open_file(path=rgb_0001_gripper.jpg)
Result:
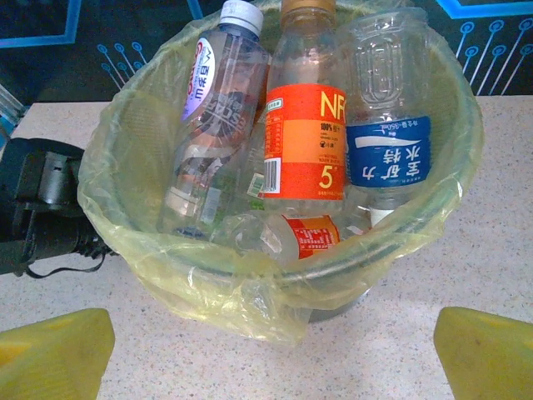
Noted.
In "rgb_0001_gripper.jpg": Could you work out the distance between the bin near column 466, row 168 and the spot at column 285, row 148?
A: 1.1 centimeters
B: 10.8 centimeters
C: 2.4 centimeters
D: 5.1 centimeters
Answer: B
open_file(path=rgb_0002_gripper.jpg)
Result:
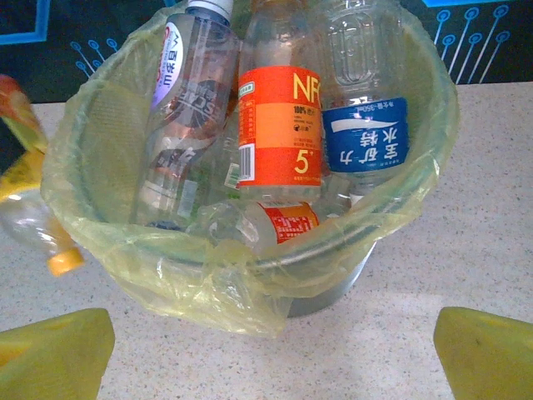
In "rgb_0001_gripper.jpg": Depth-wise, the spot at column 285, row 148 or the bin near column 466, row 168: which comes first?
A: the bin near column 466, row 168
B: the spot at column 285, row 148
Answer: A
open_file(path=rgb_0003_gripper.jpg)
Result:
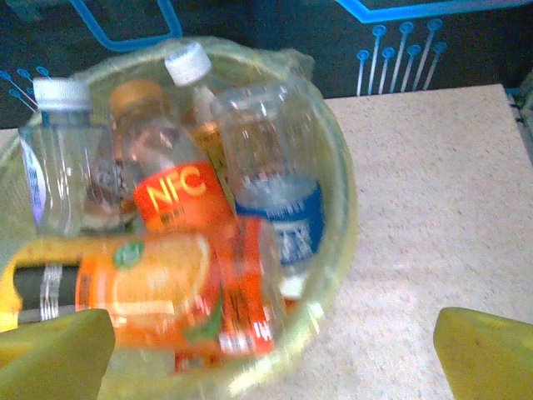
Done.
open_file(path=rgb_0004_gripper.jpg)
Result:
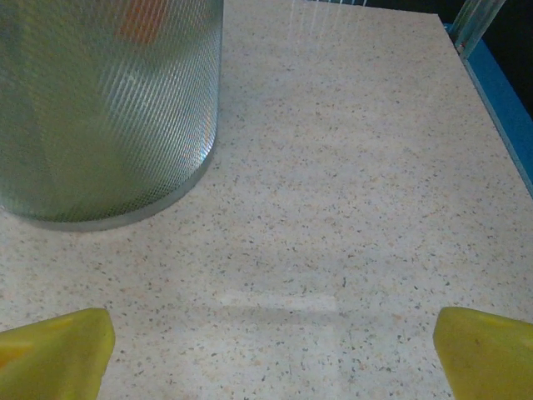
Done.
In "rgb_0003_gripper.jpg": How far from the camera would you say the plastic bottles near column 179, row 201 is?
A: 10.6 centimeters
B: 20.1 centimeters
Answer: B
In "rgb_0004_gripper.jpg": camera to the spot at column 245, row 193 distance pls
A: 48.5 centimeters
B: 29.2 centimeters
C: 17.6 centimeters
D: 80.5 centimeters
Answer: B
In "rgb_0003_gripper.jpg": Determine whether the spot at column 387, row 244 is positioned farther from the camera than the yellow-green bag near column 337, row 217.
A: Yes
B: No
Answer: A
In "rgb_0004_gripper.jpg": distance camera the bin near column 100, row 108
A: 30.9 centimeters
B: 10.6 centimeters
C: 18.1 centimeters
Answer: C
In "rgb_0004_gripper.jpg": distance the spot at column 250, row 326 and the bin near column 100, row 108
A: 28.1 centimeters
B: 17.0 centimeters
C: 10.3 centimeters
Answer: B
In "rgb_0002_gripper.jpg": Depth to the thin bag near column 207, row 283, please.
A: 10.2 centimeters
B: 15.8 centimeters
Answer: B
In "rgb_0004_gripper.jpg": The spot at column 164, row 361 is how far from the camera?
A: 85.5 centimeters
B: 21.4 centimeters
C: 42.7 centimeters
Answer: B
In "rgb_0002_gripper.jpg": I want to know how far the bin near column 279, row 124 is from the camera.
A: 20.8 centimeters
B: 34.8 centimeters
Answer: A
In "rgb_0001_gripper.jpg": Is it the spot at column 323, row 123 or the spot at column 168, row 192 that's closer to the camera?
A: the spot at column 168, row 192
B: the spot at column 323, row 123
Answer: B
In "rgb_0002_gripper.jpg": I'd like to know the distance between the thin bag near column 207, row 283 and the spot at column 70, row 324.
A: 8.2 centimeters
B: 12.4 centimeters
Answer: A
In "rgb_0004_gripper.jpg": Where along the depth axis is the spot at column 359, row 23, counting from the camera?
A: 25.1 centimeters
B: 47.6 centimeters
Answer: B
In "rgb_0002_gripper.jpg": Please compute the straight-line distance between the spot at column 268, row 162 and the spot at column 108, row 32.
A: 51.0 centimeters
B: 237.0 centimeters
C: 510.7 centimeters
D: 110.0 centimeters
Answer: A
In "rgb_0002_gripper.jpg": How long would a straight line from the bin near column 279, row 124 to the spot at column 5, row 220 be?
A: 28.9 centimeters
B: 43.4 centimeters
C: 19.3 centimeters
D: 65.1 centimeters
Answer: A
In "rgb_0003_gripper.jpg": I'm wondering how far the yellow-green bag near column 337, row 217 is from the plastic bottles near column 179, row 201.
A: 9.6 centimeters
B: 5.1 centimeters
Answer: A
